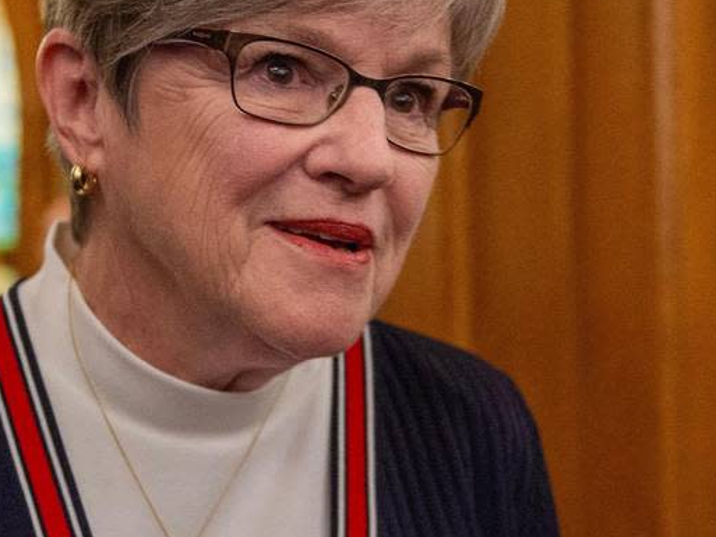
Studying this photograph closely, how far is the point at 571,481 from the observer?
206 cm

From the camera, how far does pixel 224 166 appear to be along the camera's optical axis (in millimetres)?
1230

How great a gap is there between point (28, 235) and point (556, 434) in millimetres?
3536

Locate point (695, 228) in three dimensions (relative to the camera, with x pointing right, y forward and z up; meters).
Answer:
(0.44, 1.99, 0.05)

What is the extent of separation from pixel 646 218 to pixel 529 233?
0.19m

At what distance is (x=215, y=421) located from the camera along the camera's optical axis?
1386mm

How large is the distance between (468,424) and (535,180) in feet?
2.14

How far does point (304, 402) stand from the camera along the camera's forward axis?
1.46m

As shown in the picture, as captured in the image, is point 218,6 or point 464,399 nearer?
point 218,6

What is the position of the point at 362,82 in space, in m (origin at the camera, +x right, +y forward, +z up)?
(0.00, 1.24, 0.15)

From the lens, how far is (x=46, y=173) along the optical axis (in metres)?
5.23

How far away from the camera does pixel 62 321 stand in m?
1.41

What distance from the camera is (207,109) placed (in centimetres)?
123

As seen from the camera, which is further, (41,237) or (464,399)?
(41,237)

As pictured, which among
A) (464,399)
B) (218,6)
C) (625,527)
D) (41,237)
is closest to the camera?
(218,6)

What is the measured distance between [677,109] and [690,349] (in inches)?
12.2

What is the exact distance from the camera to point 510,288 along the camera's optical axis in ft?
7.00

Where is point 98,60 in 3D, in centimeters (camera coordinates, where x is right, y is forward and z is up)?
(-23, 130, 18)

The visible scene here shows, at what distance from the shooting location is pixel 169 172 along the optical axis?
1.25 meters

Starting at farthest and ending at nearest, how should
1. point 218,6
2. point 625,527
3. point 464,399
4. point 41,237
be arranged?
point 41,237 → point 625,527 → point 464,399 → point 218,6

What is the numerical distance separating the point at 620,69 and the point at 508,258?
31cm

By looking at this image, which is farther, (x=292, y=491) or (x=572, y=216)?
(x=572, y=216)

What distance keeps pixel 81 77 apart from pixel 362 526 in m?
0.49
